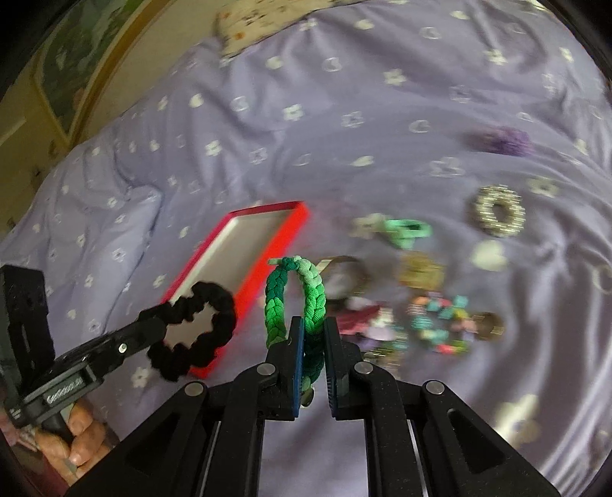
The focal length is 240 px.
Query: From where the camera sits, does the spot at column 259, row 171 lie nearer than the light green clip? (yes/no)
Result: No.
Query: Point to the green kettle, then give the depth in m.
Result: I can't answer that: there isn't a green kettle in the photo.
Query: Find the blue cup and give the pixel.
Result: I don't see any blue cup in this image.
